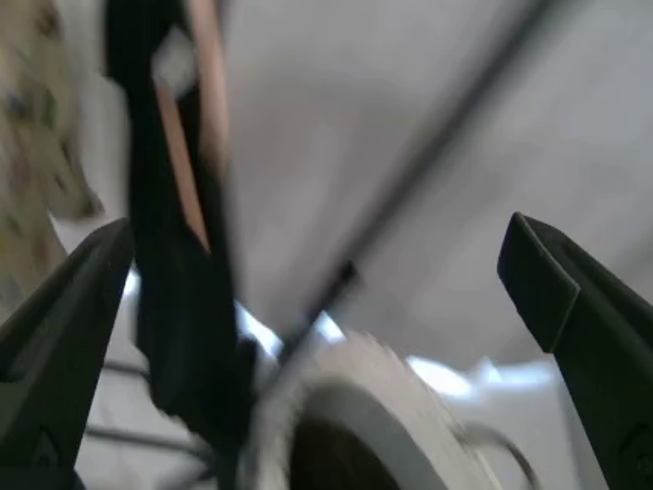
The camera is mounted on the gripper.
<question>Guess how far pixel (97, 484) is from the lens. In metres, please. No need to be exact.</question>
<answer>Depth: 0.95 metres.</answer>
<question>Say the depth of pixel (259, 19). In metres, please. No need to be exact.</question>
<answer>Close to 0.58 metres.</answer>
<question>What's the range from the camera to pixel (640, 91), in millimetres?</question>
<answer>About 613 millimetres.</answer>
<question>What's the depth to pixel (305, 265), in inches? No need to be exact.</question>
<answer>Its depth is about 37 inches.</answer>
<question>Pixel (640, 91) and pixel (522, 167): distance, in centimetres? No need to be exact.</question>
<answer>Somewhere around 16 centimetres.</answer>
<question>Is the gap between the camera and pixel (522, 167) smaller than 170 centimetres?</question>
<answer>yes</answer>
